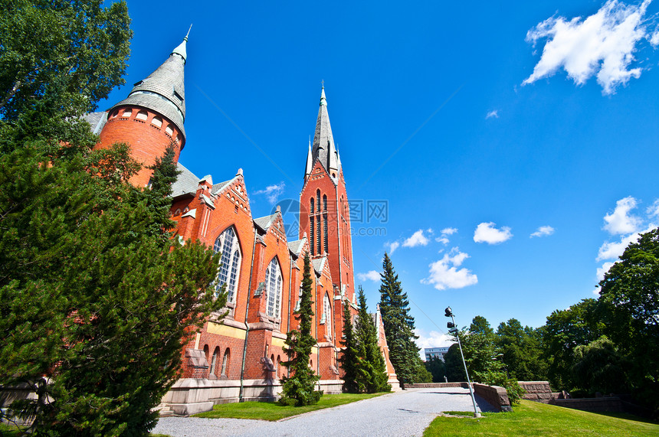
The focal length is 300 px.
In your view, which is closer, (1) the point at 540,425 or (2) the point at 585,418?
(1) the point at 540,425

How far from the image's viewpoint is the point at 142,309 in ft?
21.1

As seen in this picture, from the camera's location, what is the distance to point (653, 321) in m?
21.8

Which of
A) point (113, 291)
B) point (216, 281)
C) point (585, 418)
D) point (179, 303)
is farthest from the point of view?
point (585, 418)

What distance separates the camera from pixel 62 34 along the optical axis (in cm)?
1274

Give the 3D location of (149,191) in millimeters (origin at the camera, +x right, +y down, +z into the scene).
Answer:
(-7783, -1157, 12766)

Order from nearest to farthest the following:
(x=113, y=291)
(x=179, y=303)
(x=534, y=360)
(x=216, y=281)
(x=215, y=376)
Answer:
(x=113, y=291) → (x=179, y=303) → (x=216, y=281) → (x=215, y=376) → (x=534, y=360)

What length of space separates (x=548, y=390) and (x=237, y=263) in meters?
25.2

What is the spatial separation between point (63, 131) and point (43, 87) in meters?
3.45

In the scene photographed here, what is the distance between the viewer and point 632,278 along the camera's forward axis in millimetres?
22672

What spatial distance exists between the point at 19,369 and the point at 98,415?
76.5 inches

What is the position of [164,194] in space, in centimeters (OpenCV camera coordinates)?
(-741, -107, 1329)

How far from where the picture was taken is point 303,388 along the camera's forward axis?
15.3 meters

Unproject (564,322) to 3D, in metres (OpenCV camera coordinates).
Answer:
(28.61, 12.70, 36.06)

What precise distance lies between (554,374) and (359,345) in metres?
28.9

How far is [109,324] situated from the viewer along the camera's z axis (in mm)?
6137

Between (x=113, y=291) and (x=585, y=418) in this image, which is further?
(x=585, y=418)

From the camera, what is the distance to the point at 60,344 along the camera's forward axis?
5.25 metres

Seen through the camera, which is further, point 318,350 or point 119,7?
point 318,350

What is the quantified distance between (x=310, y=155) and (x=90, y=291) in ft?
155

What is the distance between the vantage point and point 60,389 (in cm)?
532

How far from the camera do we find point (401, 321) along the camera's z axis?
4766 cm

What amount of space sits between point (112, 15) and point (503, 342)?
7170 centimetres
